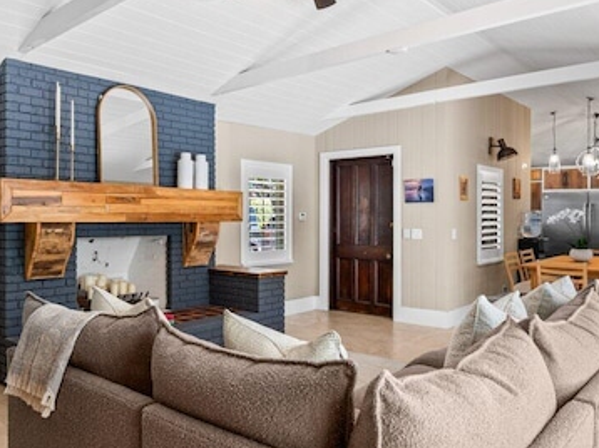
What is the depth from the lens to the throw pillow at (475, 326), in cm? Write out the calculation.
Opposite edges: (497, 306), (443, 366)
True span parallel to the image plane ≈ 31.6 cm
Span in the image = √((497 − 443)² + (366 − 306)²) = 81 px
Focal length ≈ 550 px
Depth = focal length × true span ÷ span in the image = 550 × 31.6 ÷ 81 = 214.6 cm
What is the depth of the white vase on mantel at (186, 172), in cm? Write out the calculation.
Opposite edges: (185, 151), (185, 189)
True span parallel to the image plane ≈ 34.6 cm
Span in the image = 189 − 151 = 38 px
Depth = focal length × true span ÷ span in the image = 550 × 34.6 ÷ 38 = 500.8 cm
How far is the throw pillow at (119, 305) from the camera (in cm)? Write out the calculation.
Opposite edges: (90, 298), (160, 312)
True span parallel to the image plane ≈ 32.2 cm
Span in the image = √((160 − 90)² + (312 − 298)²) = 71 px
Depth = focal length × true span ÷ span in the image = 550 × 32.2 ÷ 71 = 249.4 cm
